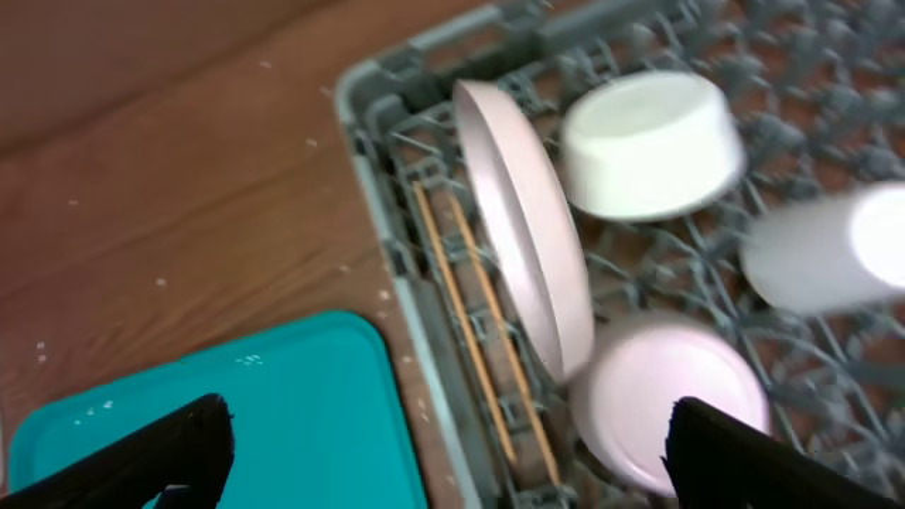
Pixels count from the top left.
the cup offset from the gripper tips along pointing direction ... 16 cm
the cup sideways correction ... Right by 21 cm
